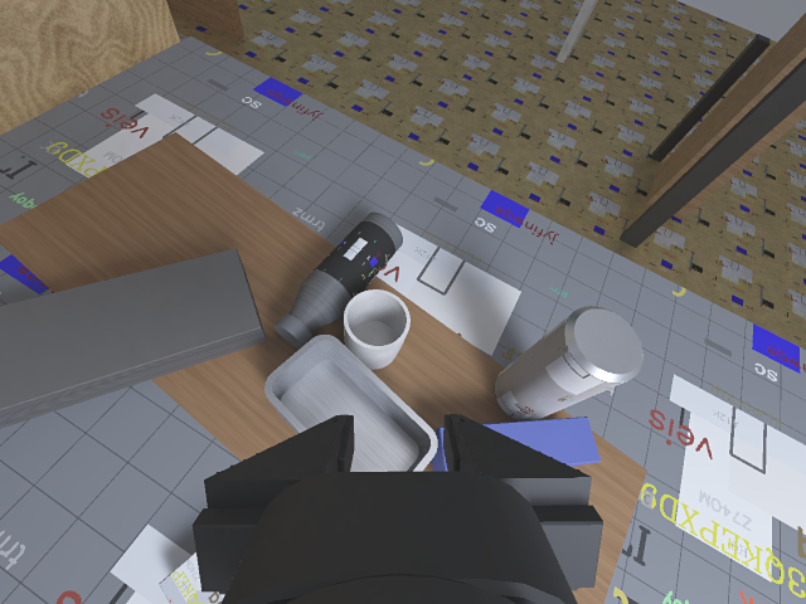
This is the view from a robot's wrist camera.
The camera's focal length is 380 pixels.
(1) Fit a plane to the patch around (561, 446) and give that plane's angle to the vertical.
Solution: 90 deg.
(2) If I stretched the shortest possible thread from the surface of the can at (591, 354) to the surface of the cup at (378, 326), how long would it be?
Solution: 9 centimetres.
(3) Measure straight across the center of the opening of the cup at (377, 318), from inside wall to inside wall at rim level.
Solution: 5 centimetres.
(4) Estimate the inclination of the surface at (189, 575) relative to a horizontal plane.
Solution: 0 deg.
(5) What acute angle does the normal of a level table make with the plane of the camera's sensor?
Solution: 60 deg.
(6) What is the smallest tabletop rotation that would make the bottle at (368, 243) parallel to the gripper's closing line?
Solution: 57 deg.
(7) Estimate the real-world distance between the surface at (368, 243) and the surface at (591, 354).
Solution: 21 centimetres.
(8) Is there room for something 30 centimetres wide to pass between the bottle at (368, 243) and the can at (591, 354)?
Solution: Nope.
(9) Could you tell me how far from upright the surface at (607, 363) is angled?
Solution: 90 deg.
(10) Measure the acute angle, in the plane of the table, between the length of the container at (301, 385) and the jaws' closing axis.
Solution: 42 deg.
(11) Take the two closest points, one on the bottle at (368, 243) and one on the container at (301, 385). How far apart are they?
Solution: 1 centimetre.
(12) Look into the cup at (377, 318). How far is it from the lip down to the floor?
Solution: 5 centimetres.
